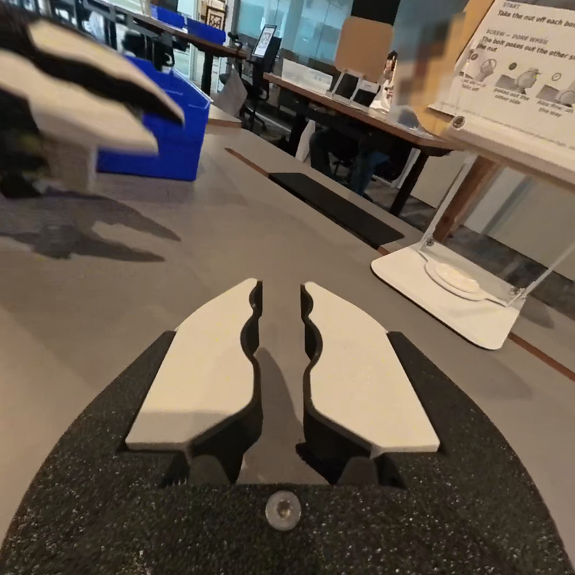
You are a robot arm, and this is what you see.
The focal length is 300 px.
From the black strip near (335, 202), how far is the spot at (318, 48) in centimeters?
Roughly 480.0 centimetres in a straight line.
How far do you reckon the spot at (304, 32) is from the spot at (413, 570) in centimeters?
Straight line: 552.9 centimetres.
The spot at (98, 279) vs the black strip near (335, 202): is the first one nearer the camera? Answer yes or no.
yes
